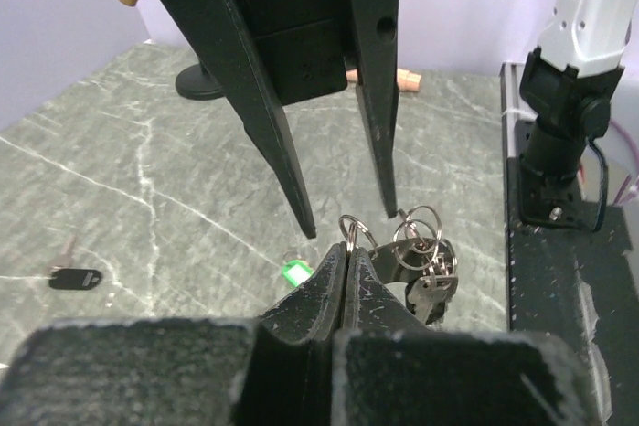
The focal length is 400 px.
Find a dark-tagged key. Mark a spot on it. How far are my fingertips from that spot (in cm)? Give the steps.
Where the fingertips would meet: at (351, 255), depth ~ 14.9 cm
Dark-tagged key: at (70, 279), depth ~ 38.1 cm
Forward = object depth - fingertip depth = 38.1 - 14.9 = 23.2 cm
Right of the fingertips ~ -28.4 cm
Down from the fingertips ~ 5.1 cm
Straight-line distance = sqrt(forward**2 + right**2 + down**2) = sqrt(23.2**2 + (-28.4)**2 + 5.1**2) = 37.0 cm
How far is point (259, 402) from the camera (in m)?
0.04
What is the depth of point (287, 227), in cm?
43.3
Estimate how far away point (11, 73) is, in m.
0.57
